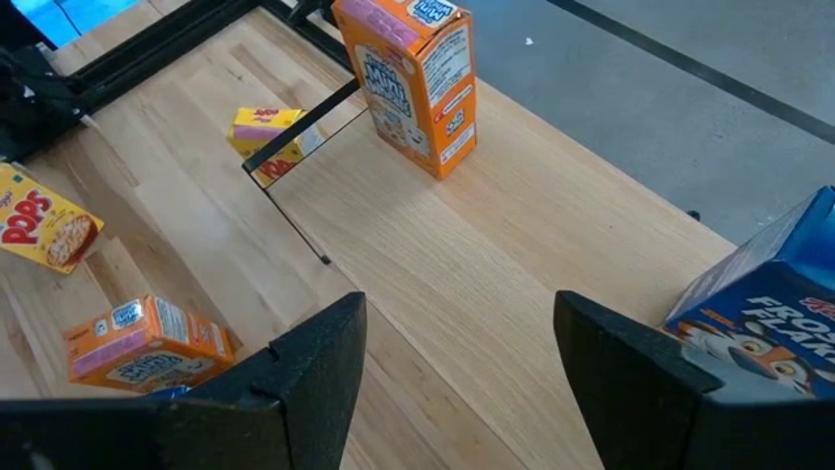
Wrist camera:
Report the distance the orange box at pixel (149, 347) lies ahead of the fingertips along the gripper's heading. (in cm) Roughly 18.0 centimeters.
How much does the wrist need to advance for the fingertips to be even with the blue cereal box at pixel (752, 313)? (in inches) Roughly 2.4 inches.
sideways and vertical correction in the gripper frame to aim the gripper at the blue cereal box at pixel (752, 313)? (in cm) 12.8 centimeters right / 3.8 centimeters down.
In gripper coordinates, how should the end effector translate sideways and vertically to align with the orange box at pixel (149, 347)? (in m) 0.227 meters left / 0.142 meters down.
